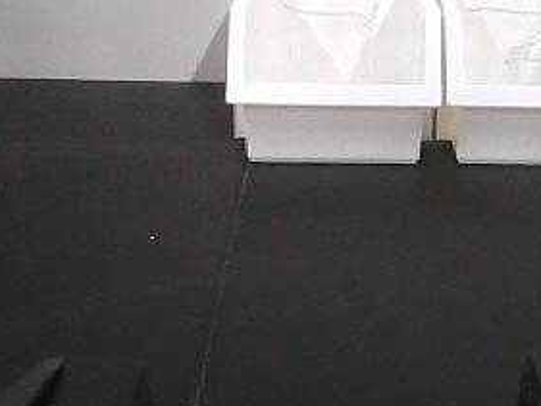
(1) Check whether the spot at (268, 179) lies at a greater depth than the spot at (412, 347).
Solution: yep
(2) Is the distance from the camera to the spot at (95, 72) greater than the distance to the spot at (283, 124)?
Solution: yep
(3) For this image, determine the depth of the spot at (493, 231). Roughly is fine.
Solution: 60cm
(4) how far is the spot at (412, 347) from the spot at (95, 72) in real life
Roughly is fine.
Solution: 52cm
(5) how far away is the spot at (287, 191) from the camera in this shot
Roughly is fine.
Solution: 66cm
